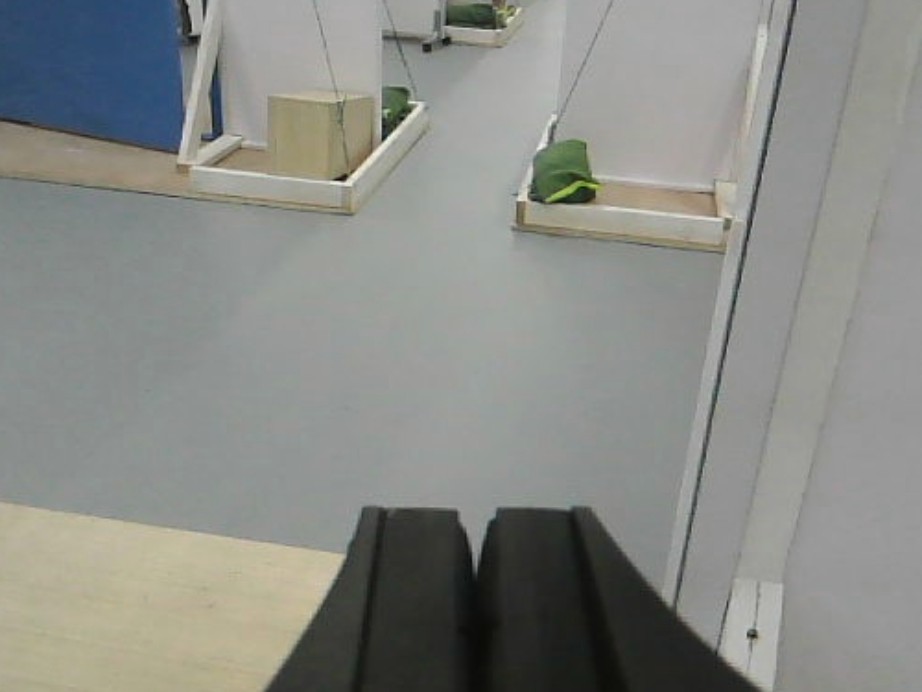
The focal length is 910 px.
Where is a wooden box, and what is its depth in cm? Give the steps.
Position in the image: (321, 133)
Edge pixels: (323, 93), (323, 179)
Apparent span = 179 - 93 = 86 px
True span ~ 27.3 cm
Distance from the camera = focal length * true span / apparent span = 910 * 27.3 / 86 = 288.9 cm
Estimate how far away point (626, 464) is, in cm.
172.6
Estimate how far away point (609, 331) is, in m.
2.211
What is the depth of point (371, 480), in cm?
162.7
